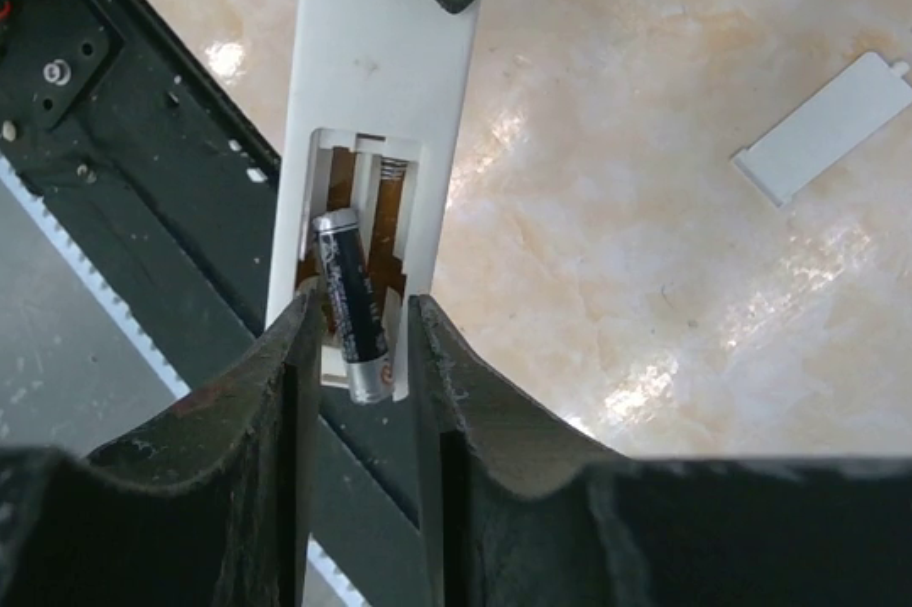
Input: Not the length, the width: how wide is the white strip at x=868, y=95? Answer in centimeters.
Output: 2.3 cm
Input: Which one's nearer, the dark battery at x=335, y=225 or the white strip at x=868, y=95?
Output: the dark battery
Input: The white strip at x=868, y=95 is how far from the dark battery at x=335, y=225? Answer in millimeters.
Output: 223 mm
